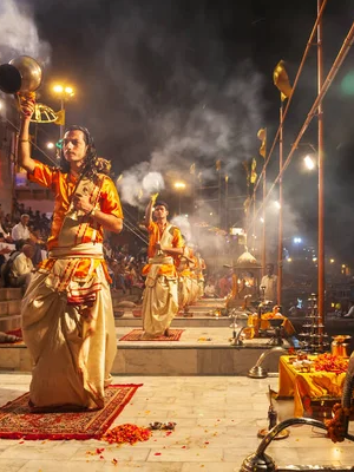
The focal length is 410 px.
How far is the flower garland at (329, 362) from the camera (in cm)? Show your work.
Endpoints: (313, 360), (348, 364)
Physical size ≈ 37.4 cm
Apparent size = √((348 − 313)² + (364 − 360)²) = 35 px
Distance from the camera = focal length × physical size / apparent size = 410 × 37.4 / 35 = 438.1 cm
